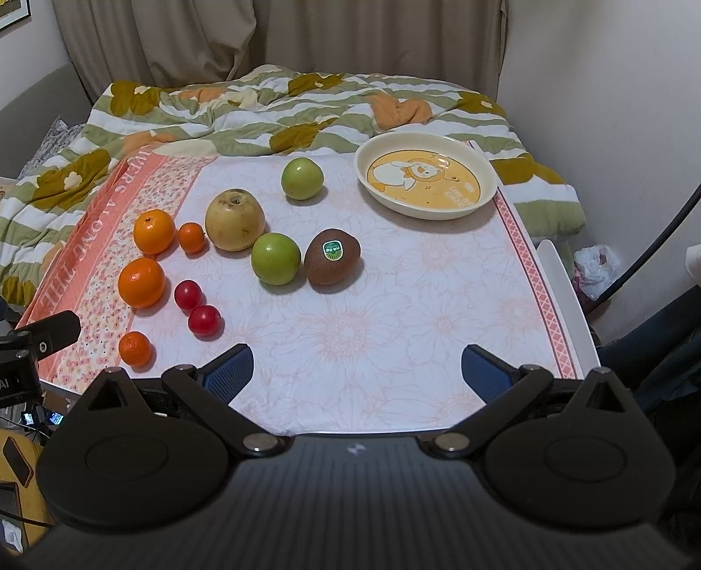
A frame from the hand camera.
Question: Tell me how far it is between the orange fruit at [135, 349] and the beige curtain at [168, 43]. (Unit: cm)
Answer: 149.2 cm

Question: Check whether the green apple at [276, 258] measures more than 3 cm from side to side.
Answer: Yes

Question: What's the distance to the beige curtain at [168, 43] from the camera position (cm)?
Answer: 103.7 cm

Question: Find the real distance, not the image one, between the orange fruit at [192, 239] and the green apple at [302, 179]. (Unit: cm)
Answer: 15.5 cm

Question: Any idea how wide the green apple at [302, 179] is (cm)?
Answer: 5.4 cm

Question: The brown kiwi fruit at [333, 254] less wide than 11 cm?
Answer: Yes

